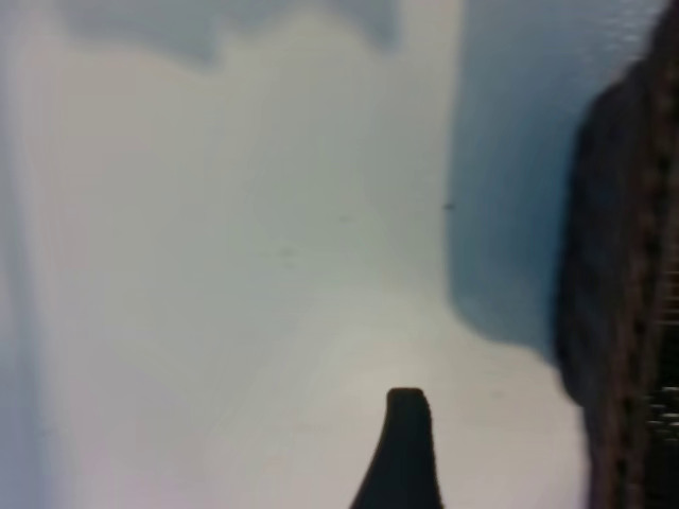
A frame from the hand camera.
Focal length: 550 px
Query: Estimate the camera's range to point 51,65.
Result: 17.8 centimetres
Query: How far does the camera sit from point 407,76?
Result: 18.6 centimetres
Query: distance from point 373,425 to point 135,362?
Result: 9.2 centimetres
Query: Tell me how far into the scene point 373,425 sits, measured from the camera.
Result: 20.9 centimetres
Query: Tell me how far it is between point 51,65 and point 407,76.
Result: 11.6 centimetres
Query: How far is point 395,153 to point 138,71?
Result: 8.9 centimetres
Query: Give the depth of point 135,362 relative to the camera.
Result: 20.1 centimetres
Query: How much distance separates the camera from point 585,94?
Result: 19.1 centimetres
